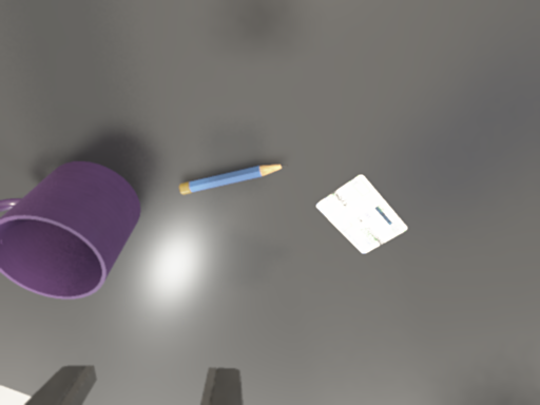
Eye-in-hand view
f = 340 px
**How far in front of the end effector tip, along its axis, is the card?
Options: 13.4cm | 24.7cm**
24.7cm

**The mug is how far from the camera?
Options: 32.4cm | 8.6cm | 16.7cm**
32.4cm

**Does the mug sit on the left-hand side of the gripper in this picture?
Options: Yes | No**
Yes

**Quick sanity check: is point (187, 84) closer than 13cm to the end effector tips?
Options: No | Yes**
No

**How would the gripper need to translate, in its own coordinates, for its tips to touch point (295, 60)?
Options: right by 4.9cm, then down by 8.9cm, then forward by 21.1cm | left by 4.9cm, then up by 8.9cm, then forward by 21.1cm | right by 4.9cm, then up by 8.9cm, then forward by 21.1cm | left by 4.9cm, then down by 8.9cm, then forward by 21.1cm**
right by 4.9cm, then up by 8.9cm, then forward by 21.1cm

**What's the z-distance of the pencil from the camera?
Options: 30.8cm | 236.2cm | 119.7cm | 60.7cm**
30.8cm

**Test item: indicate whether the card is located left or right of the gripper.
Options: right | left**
right

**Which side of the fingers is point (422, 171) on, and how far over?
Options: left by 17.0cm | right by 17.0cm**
right by 17.0cm

